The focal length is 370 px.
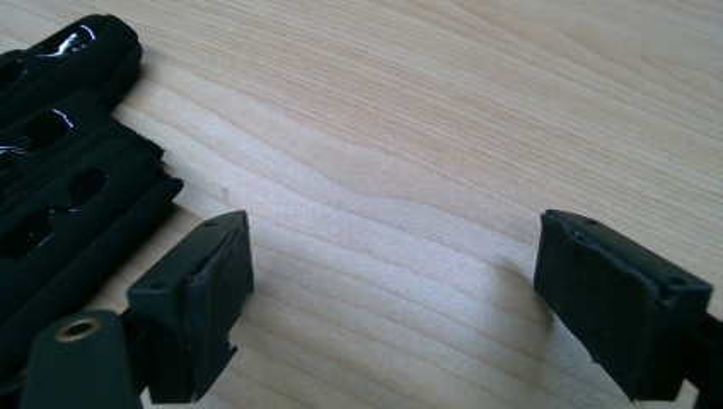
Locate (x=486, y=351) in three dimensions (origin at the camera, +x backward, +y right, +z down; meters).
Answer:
(-0.096, 0.033, 0.039)

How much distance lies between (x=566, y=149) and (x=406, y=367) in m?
0.095

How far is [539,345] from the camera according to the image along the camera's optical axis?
0.321 feet

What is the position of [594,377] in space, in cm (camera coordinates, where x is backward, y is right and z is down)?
(-9.4, 6.0, 4.4)

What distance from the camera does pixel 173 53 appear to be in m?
0.149

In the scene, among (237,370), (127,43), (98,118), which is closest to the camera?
(237,370)

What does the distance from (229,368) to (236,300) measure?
0.028m

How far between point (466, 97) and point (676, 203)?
0.078 meters

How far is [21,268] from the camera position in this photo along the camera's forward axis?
0.303 feet

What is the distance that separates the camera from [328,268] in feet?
0.353

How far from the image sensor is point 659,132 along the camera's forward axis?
0.137 metres

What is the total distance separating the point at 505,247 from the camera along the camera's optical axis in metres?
0.112

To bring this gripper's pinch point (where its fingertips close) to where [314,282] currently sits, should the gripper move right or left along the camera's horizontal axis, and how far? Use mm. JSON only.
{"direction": "left", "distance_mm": 22}

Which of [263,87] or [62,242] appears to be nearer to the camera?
[62,242]

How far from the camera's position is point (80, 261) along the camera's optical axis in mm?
99

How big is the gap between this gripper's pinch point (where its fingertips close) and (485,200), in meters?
0.033

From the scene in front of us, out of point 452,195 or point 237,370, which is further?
point 452,195

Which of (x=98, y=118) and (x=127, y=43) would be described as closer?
(x=98, y=118)

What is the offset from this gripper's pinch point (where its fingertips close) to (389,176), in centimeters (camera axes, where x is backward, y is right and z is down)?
(-1.1, 0.1, -1.6)

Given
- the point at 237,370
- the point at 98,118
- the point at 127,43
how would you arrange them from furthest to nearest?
the point at 127,43, the point at 98,118, the point at 237,370

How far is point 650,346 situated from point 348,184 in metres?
0.085

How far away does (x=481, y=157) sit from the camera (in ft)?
0.421

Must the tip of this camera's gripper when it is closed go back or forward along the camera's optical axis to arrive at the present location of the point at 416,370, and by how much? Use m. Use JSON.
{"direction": "back", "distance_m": 0.019}

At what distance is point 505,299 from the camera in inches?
4.08

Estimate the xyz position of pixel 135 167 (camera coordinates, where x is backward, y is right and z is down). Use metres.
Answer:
(-0.110, -0.067, -0.011)

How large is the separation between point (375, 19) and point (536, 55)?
0.231 feet

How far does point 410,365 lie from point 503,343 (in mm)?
26
